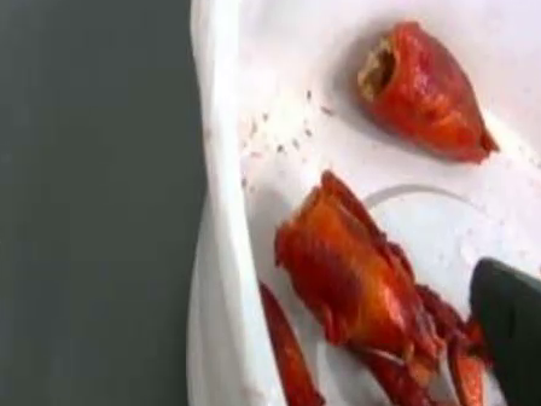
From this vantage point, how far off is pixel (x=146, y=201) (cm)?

19.7 cm

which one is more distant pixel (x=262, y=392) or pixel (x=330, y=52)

Pixel (x=330, y=52)

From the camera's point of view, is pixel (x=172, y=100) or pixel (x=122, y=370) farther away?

Pixel (x=172, y=100)

